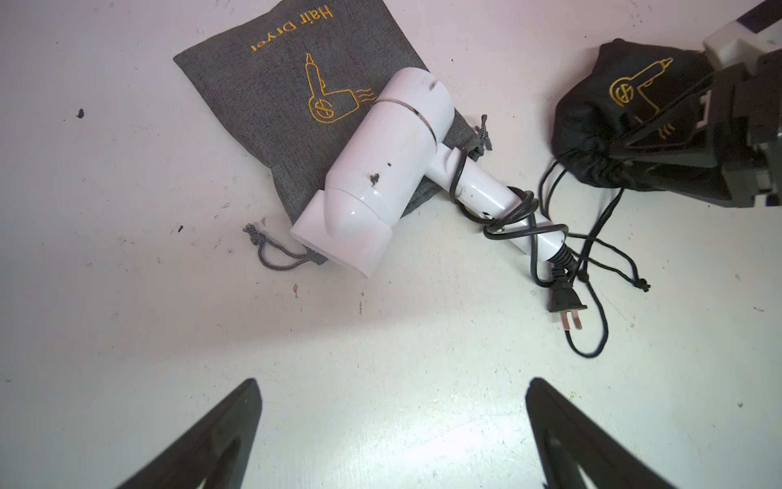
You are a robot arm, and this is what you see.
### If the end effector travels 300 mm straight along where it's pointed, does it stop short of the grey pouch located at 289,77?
no

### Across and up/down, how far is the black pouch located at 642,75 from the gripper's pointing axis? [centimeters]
Move 25.2 cm right and 10.3 cm up.

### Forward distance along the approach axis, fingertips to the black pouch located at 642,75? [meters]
Close to 0.254 m.

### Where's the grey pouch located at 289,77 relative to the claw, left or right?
left

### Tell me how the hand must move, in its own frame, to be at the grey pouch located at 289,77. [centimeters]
You'd move 9.1 cm left, 9.9 cm up and 21.5 cm forward.

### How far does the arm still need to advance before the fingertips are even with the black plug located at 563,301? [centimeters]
The black plug located at 563,301 is 13.1 cm ahead.

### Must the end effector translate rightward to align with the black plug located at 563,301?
yes

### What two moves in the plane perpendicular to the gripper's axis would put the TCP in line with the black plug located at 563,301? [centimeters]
To line the gripper up with the black plug located at 563,301 in its own frame, it should move 15.2 cm right and 6.7 cm down.

